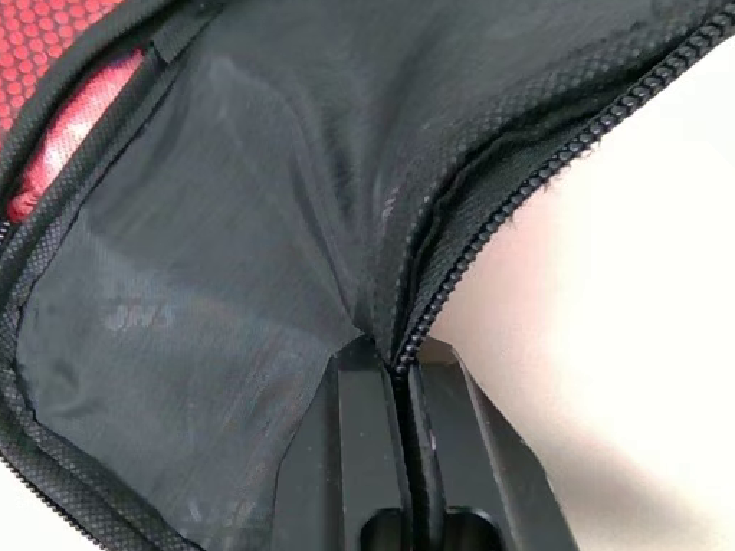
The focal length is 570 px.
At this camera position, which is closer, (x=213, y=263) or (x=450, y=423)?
(x=450, y=423)

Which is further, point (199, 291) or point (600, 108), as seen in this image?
point (199, 291)

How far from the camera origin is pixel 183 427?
10.8cm

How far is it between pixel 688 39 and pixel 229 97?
3.70 inches

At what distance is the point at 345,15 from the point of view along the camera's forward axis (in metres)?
0.131

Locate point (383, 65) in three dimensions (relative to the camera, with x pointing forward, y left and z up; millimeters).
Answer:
(122, -3, 44)

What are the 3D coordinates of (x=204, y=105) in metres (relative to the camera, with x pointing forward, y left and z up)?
(0.132, 0.038, 0.040)

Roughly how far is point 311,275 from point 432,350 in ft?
0.129

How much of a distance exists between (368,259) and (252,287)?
0.027m

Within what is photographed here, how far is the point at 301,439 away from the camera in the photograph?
6.6cm

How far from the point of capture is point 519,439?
70mm

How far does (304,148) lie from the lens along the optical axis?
119 millimetres

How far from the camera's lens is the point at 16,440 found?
111mm

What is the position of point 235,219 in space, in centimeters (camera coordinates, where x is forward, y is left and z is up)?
(12.1, 2.8, 1.2)

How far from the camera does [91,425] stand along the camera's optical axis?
0.366ft

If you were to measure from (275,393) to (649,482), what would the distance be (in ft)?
0.268

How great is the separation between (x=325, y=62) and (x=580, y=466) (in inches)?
4.08

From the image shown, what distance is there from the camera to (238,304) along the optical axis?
0.372ft

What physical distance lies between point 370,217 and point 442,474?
5.5cm

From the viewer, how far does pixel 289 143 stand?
121 mm
